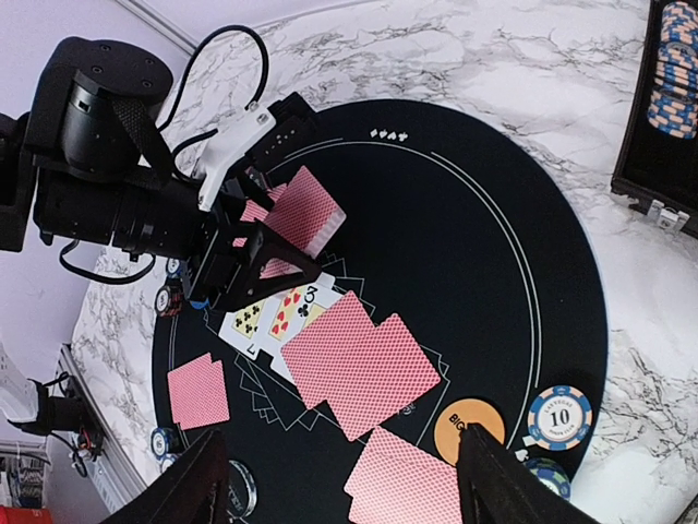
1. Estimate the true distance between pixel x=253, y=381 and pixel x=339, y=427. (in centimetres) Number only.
10.2
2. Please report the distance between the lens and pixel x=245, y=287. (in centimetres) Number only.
24.9
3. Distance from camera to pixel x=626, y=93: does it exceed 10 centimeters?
Yes.
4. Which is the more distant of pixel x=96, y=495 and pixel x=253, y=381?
pixel x=96, y=495
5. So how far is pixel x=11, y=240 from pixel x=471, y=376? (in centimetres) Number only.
30.6
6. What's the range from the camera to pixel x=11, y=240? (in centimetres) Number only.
16.2
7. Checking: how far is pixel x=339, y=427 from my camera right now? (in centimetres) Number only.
27.7
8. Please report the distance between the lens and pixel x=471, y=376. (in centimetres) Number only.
23.7
